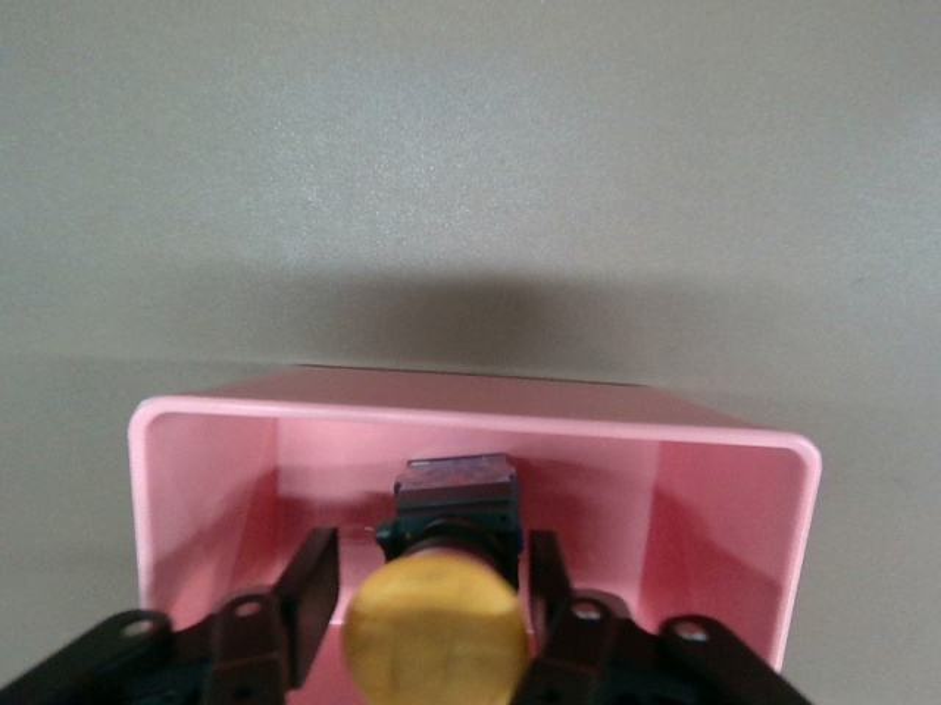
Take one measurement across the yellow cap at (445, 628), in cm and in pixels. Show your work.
Physical size ≈ 3.7 cm
Edges: (343, 628), (524, 628)
Size in the image = 524 − 343 = 181 px
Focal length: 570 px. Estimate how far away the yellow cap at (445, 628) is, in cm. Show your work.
Distance = focal length × physical size / size in the image = 570 × 3.7 / 181 = 11.7 cm
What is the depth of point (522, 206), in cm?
18.0
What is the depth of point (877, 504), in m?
0.202
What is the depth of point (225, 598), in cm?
11.9
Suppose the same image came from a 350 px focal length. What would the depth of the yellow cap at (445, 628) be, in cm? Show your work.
Distance = focal length × physical size / size in the image = 350 × 3.7 / 181 = 7.2 cm
